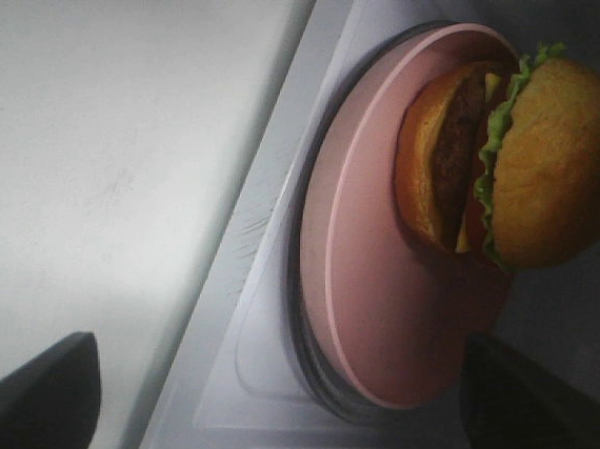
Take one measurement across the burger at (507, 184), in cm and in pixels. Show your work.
Real size ≈ 10.4 cm
Edges: (507, 61), (507, 269)
Apparent size = 269 - 61 = 208 px
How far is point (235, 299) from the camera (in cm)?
23.7
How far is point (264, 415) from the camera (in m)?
0.26
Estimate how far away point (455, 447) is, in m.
0.36
